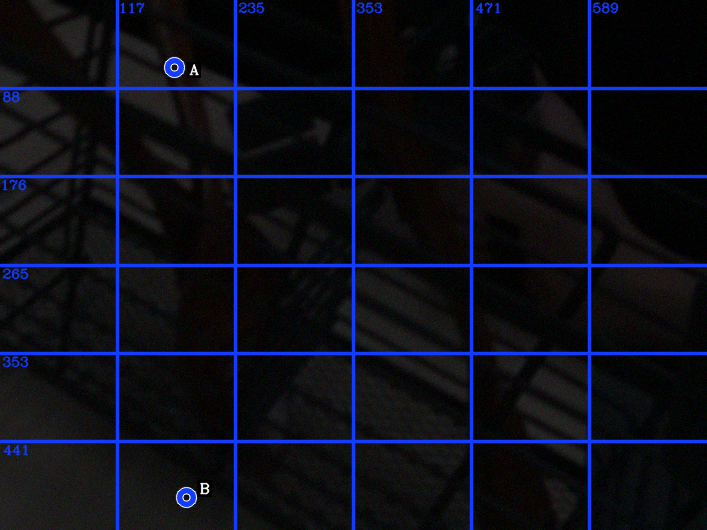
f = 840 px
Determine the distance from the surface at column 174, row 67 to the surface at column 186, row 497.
13.2cm

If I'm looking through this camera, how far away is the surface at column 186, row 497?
25.7cm

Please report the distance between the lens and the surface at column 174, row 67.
23.6cm

